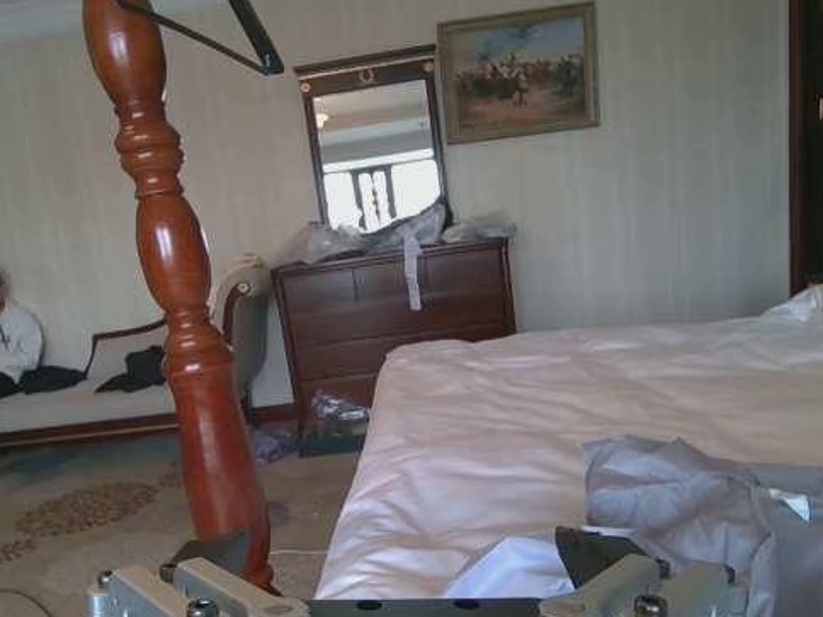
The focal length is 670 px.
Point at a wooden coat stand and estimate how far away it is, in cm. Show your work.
Pixel: (124, 48)
Opposite edges: (148, 284), (210, 271)
Apparent span = √((210 - 148)² + (284 - 271)²) = 63 px
Real span ≈ 7.3 cm
Distance from the camera = focal length × real span / apparent span = 670 × 7.3 / 63 = 77.6 cm
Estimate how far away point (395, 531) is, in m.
0.758
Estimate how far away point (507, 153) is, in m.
3.640
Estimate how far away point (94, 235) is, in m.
3.874
